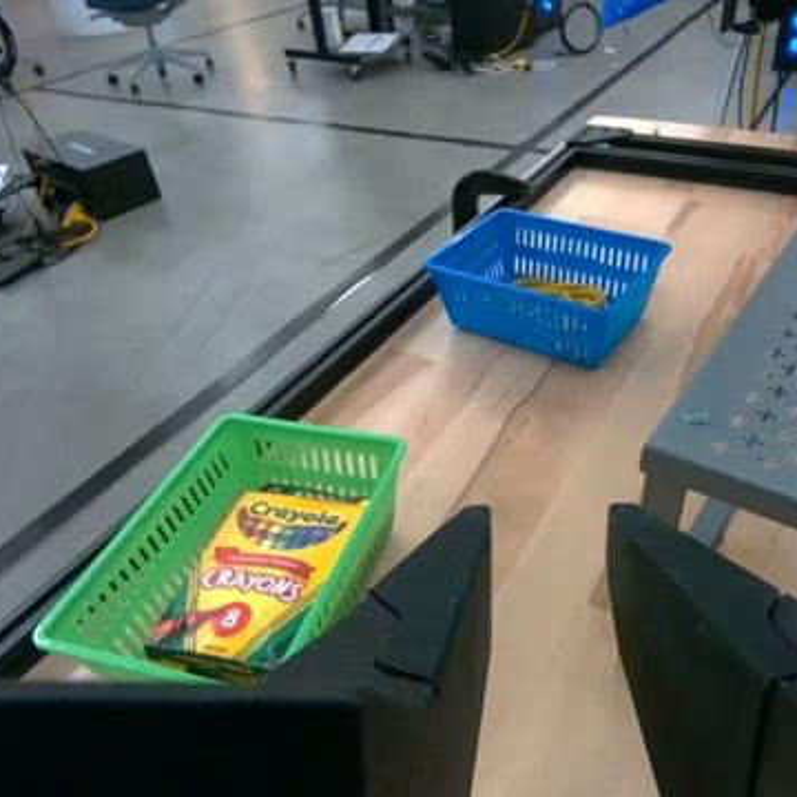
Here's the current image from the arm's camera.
Along where the gripper points, the separation between its tips and the yellow crayon box at [264, 563] is 20.3 cm.
The left/right gap between the gripper fingers and the yellow crayon box at [264, 563] measures 11.9 cm left.
In the end effector frame, the vertical misalignment between the approach axis and the yellow crayon box at [264, 563] is 13.6 cm down.
